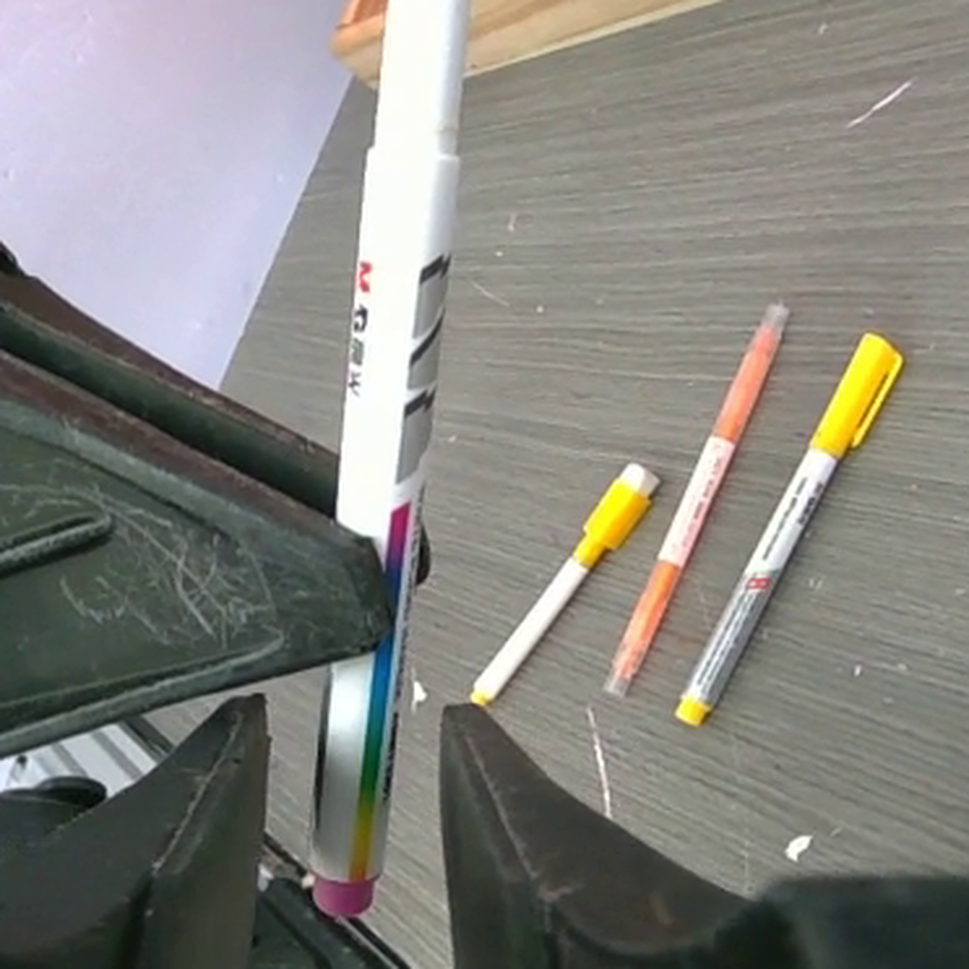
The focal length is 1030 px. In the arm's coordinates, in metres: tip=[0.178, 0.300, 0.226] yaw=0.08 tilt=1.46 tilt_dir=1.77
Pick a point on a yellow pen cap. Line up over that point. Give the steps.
Yellow pen cap: at (876, 365)
Where the gripper would land: (351, 723)
Gap right in the picture ≈ 0.031 m
Gap up in the picture ≈ 0.172 m
Picture right, in the arm's axes = (cos(yaw), sin(yaw)) = (cos(0.08), sin(0.08)) = (0.997, 0.080)
Picture up, in the arm's axes = (-sin(yaw), cos(yaw)) = (-0.080, 0.997)
Move = gap right × picture right + gap up × picture up = 0.031 × (0.997, 0.080) + 0.172 × (-0.080, 0.997) = (0.017, 0.174) m
Goal = tip + move = (0.178, 0.300) + (0.017, 0.174) = (0.195, 0.474) m
Distance to move = √(0.017² + 0.174²) = 0.175 m
Lined up already (within 0.02 m)? 0.175 ≥ 0.02, so no
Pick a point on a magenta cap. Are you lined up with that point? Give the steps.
Magenta cap: at (337, 899)
Where the gripper would land: (351, 723)
Gap right in the picture ≈ -0.004 m
Gap up in the picture ≈ -0.025 m
Picture right, in the arm's axes = (cos(yaw), sin(yaw)) = (cos(0.08), sin(0.08)) = (0.997, 0.080)
Picture up, in the arm's axes = (-sin(yaw), cos(yaw)) = (-0.080, 0.997)
Move = gap right × picture right + gap up × picture up = -0.004 × (0.997, 0.080) + (-0.025) × (-0.080, 0.997) = (-0.002, -0.025) m
Goal = tip + move = (0.178, 0.300) + (-0.002, -0.025) = (0.176, 0.275) m
Distance to move = √((-0.002)² + (-0.025)²) = 0.025 m
Lined up (within 0.02 m)? 0.025 ≥ 0.02, so no
